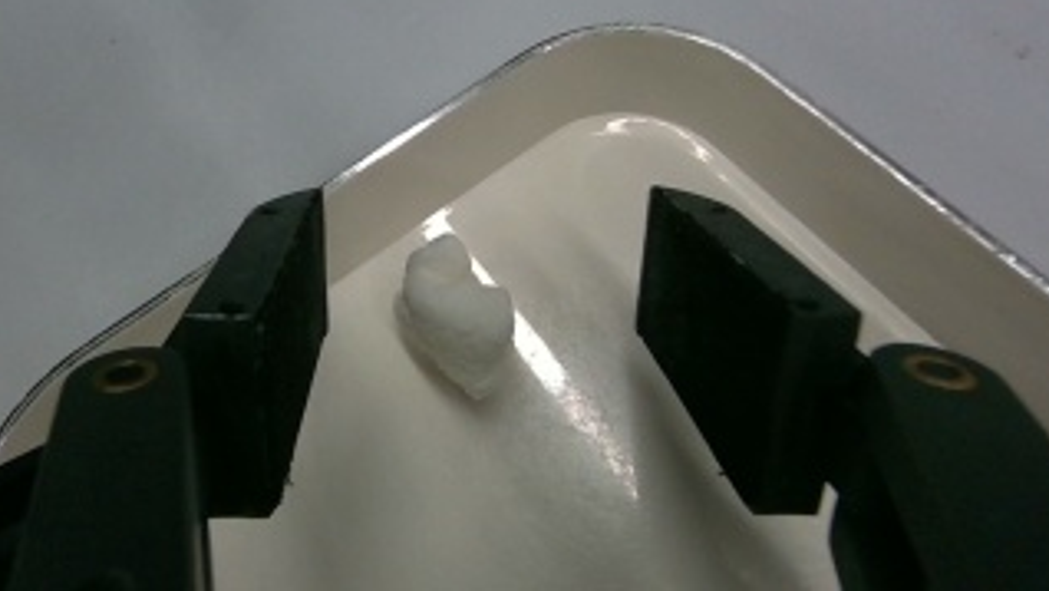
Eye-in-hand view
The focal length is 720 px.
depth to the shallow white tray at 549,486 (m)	0.11
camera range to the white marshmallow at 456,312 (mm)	105
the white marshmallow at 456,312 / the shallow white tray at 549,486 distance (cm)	3
